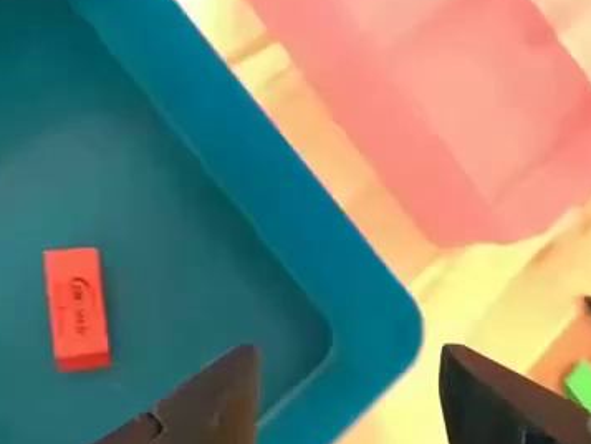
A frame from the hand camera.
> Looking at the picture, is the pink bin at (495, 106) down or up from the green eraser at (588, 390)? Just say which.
Up.
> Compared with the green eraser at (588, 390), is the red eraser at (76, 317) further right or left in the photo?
Left.
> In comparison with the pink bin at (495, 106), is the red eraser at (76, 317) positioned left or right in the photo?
Left.
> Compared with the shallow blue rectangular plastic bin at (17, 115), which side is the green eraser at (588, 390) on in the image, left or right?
Right.
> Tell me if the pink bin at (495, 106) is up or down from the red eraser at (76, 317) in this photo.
Up.
